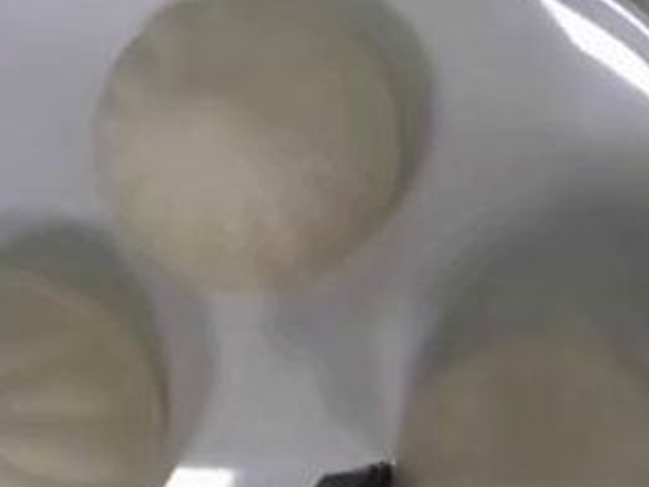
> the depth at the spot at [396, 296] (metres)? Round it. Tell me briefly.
Seen from the camera, the spot at [396, 296] lies at a depth of 0.24 metres.
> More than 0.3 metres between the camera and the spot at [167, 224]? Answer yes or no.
No.
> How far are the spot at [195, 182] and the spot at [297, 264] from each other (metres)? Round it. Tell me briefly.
A string stretched from the spot at [195, 182] to the spot at [297, 264] would measure 0.03 metres.
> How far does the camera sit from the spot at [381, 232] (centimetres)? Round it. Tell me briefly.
The spot at [381, 232] appears at a camera distance of 24 centimetres.
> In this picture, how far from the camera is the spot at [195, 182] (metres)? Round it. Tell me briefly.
The range from the camera to the spot at [195, 182] is 0.23 metres.
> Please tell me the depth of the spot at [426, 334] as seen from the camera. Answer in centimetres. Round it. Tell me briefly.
The camera is separated from the spot at [426, 334] by 24 centimetres.
